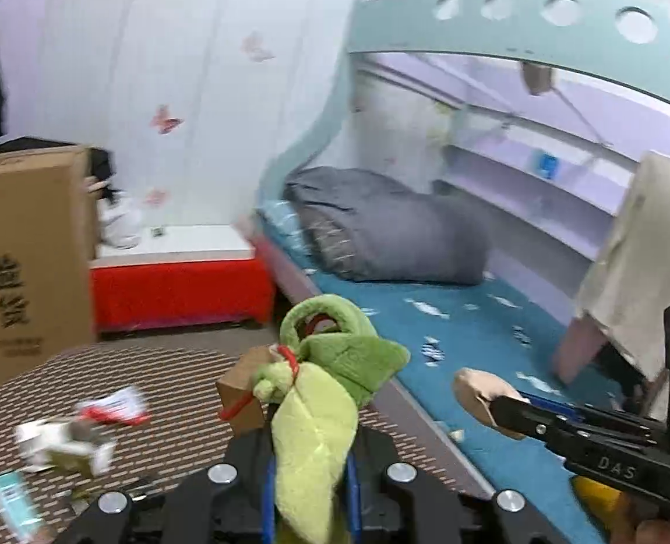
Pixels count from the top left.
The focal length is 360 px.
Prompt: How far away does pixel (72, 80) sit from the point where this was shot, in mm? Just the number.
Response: 994

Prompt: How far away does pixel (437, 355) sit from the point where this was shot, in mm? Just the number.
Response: 1036

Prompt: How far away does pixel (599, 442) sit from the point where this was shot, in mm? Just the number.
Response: 122

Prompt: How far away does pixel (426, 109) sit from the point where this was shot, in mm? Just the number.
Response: 1927

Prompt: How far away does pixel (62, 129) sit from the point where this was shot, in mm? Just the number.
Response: 1062

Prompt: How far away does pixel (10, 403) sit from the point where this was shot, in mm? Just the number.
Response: 230

